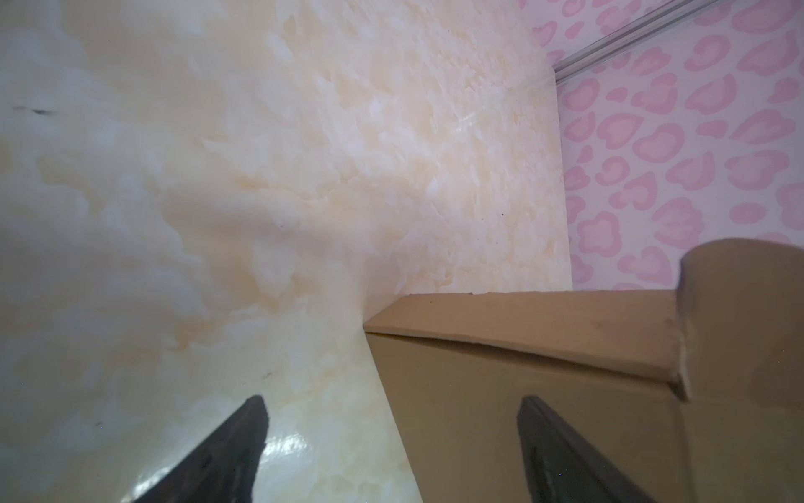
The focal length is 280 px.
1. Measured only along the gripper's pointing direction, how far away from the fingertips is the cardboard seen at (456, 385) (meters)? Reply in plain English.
Along the tool axis, the cardboard seen at (456, 385) sits beyond the tool tip by 0.037 m.
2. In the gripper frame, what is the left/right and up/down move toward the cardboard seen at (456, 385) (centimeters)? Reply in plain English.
To center the cardboard seen at (456, 385) on the tool axis, the gripper moves 3.2 cm right and 3.4 cm down.
